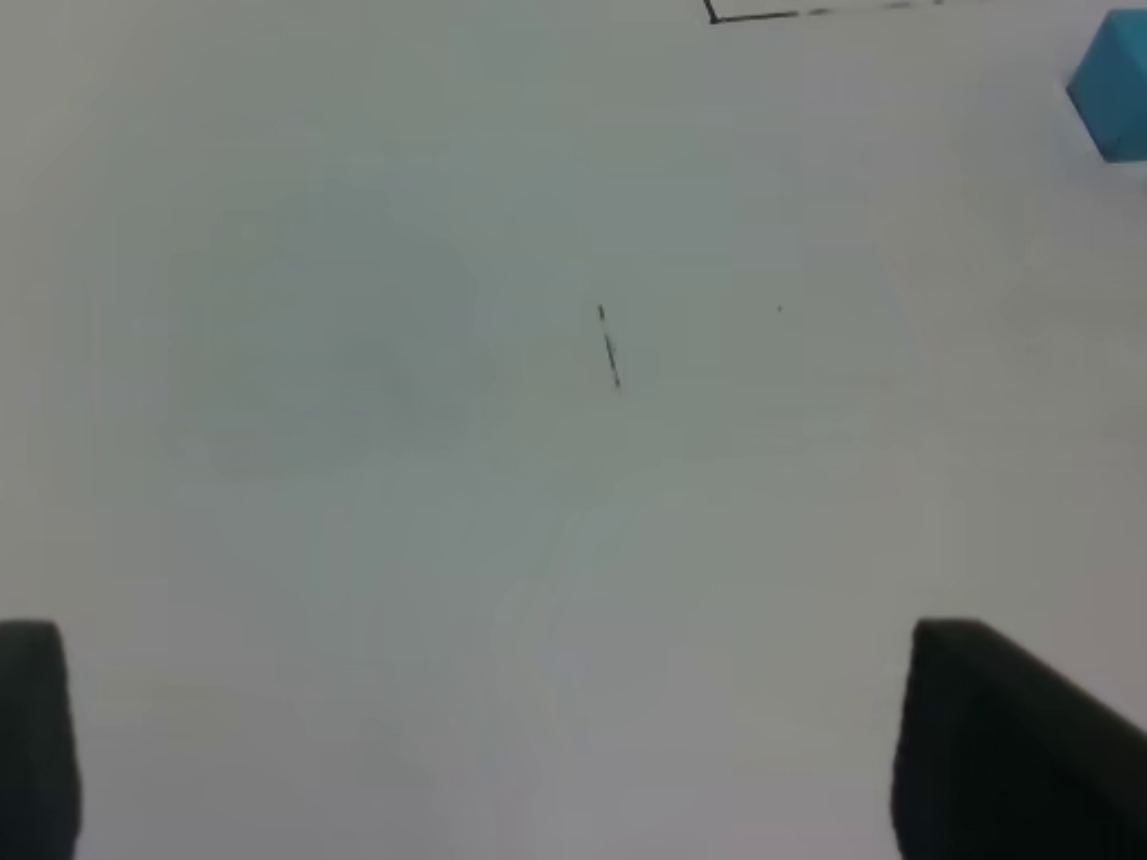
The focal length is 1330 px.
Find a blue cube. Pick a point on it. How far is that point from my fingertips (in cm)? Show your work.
Where the fingertips would meet: pixel (499, 665), depth: about 12.4 cm
Blue cube: pixel (1115, 87), depth: about 48.6 cm
Forward = object depth - fingertip depth = 48.6 - 12.4 = 36.2 cm
Right of the fingertips: about 23.1 cm
Down from the fingertips: about -12.1 cm
Total distance = sqrt(forward^2 + right^2 + down^2) = sqrt(36.2^2 + 23.1^2 + (-12.1)^2) = 44.6 cm
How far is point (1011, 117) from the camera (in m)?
0.509
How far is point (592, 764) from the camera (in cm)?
35.8
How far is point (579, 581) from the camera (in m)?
0.389
